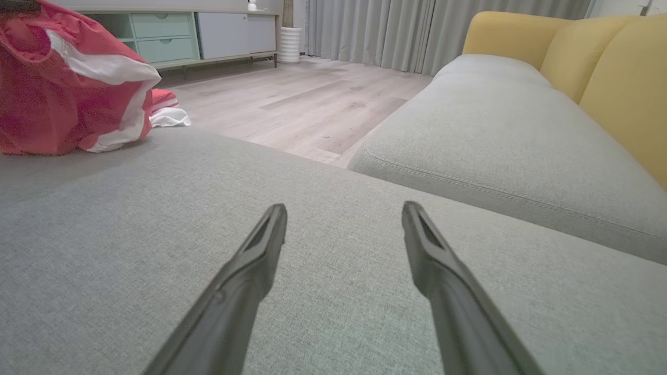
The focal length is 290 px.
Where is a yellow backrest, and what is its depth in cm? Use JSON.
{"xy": [636, 84], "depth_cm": 76.4}
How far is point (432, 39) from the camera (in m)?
3.197
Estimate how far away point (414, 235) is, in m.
0.089
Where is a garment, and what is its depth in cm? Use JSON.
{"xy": [55, 102], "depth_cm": 29.6}
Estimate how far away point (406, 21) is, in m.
3.216
